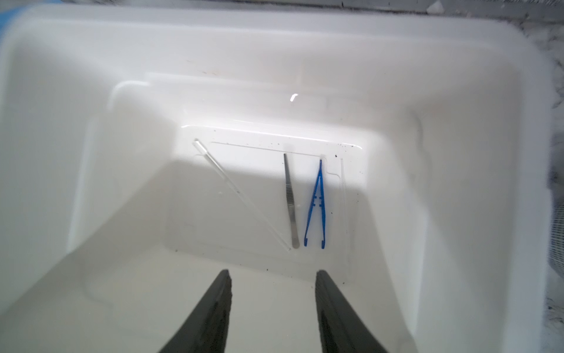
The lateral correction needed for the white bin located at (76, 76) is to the left.
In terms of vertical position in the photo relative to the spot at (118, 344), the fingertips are further up.
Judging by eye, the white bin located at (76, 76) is 16.7 centimeters from the camera.
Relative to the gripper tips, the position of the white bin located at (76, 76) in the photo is higher.
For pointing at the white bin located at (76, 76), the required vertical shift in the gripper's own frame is up.
